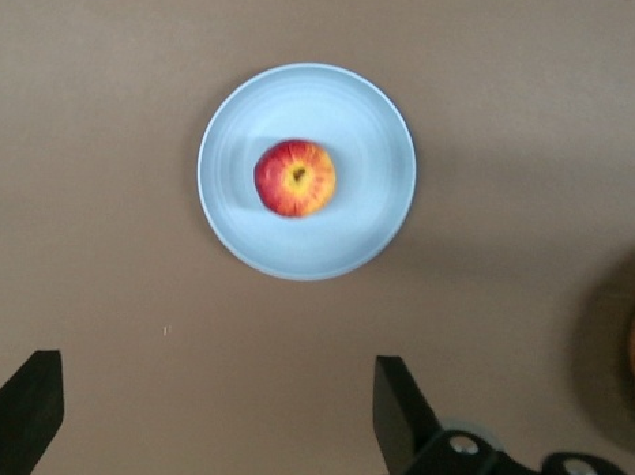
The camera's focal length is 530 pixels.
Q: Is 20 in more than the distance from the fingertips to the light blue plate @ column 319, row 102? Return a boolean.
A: True
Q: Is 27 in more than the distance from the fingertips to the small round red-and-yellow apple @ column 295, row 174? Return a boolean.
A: True
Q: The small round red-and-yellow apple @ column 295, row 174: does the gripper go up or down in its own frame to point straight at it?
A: Up
